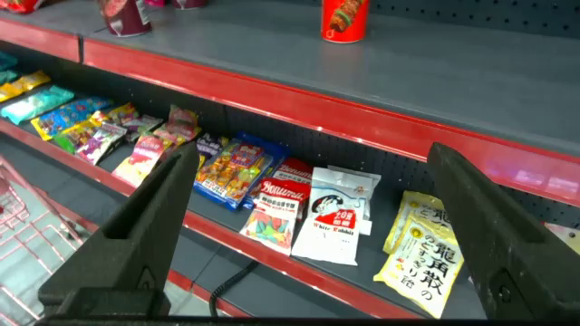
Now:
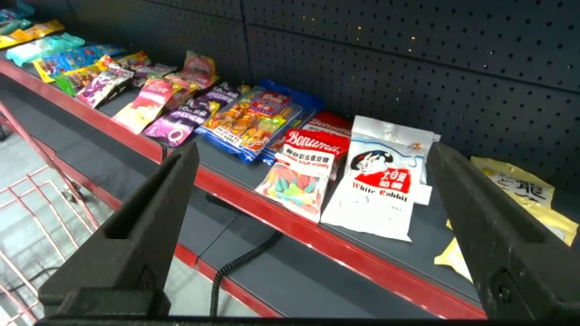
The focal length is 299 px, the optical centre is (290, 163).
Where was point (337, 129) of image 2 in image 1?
[302, 174]
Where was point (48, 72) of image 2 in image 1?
[46, 131]
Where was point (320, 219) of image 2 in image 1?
[291, 253]
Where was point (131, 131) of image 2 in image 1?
[131, 185]
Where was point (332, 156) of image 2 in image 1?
[297, 202]
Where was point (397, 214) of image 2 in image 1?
[346, 245]
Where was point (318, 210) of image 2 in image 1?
[289, 245]
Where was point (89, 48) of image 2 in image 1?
[80, 103]
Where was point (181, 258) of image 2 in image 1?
[177, 283]
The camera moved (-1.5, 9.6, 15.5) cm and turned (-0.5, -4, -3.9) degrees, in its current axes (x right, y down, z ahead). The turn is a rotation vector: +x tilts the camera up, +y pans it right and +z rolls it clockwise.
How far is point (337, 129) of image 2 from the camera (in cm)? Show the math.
Match in image 1: (302, 174)
Lens distortion: small
Corrected for the turn = (302, 174) rotated by (0.5, 4, 3.9) degrees = (322, 173)
Shift in y = 173 - 129 = 44 px
Pixels from centre = 173 - 163 = 10 px
Depth = (focal length * move down - pixels from centre * move ahead) / shift = (299 * 9.6 - 10 * 15.5) / 44 = (2870.4 - 155) / 44 = 2715.4 / 44 = 61.7 cm
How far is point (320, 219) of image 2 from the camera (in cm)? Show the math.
Match in image 1: (291, 253)
Lens distortion: small
Corrected for the turn = (291, 253) rotated by (0.5, 4, 3.9) degrees = (306, 251)
Shift in y = 251 - 219 = 32 px
Pixels from centre = 251 - 163 = 88 px
Depth = (focal length * move down - pixels from centre * move ahead) / shift = (299 * 9.6 - 88 * 15.5) / 32 = (2870.4 - 1364) / 32 = 1506.4 / 32 = 47.1 cm
